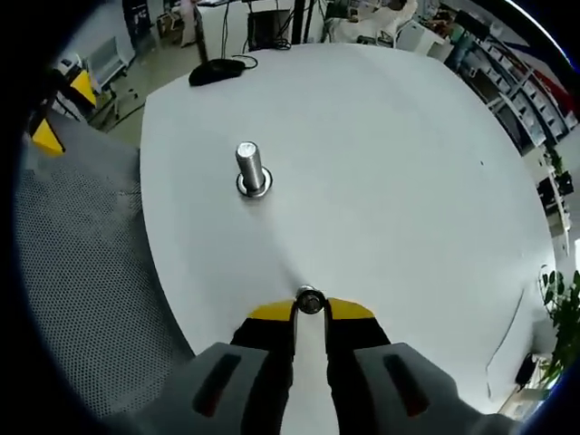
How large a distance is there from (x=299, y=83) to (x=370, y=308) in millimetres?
342

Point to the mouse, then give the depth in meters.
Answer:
[213, 71], 0.247 meters

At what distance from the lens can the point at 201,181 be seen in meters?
0.197

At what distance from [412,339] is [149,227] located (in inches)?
13.08

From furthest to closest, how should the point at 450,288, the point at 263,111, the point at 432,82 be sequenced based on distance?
the point at 432,82
the point at 263,111
the point at 450,288

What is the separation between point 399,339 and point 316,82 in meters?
0.398

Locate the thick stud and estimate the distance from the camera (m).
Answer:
(249,169), 0.151 m

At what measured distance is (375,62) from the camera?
34.4cm

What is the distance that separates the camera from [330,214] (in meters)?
0.198

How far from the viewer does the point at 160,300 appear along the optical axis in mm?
163

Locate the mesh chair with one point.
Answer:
(82,272)

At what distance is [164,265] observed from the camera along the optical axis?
162mm

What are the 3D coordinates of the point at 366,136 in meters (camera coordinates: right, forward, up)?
(0.089, 0.241, 0.111)

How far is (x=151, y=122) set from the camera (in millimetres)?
225

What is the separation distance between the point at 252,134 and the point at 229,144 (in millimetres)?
32

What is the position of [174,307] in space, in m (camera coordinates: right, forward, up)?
(-0.134, 0.149, -0.096)

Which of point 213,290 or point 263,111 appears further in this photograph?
point 263,111

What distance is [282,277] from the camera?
0.173m

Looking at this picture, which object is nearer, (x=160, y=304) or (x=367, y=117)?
(x=160, y=304)

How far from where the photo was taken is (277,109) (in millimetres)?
243
